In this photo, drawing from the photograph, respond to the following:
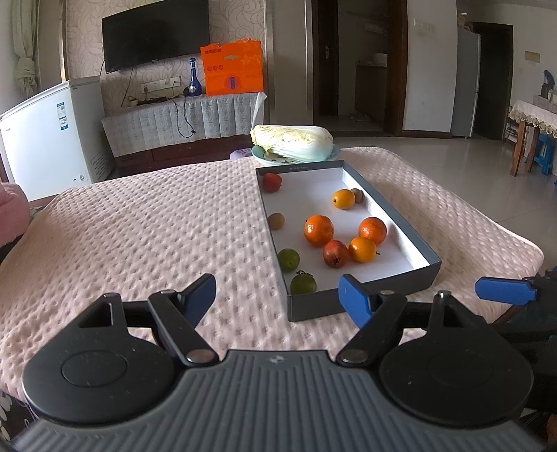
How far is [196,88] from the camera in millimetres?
1773

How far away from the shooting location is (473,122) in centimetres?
258.4

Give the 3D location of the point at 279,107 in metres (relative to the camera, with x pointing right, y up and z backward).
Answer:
(0.008, 0.957, -2.103)

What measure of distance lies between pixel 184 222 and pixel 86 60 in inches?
90.65

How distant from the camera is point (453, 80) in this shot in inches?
86.30

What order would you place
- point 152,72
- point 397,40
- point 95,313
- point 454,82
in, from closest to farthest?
point 95,313 < point 152,72 < point 397,40 < point 454,82

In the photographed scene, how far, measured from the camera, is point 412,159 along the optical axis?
2009mm

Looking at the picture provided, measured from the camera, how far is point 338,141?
2.42m

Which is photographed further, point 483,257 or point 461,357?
point 483,257

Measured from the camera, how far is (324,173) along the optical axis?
49.4 centimetres

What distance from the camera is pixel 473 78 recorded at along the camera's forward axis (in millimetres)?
2219

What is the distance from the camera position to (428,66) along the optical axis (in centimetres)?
207.8

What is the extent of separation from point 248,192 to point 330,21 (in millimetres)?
3452

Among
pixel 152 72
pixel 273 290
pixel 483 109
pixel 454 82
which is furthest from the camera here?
pixel 483 109

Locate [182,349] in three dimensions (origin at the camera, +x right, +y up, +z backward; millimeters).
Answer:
(-26, -36, -62)

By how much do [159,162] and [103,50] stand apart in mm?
1174

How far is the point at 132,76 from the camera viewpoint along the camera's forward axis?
1.71 m

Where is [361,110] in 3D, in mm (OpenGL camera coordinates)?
(1156, 1492, -3264)

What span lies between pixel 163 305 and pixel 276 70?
2.23 meters

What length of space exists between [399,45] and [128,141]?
8.596 feet

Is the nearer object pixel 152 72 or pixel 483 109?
pixel 152 72

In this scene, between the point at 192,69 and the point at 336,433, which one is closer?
the point at 336,433

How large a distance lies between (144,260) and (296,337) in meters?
0.23
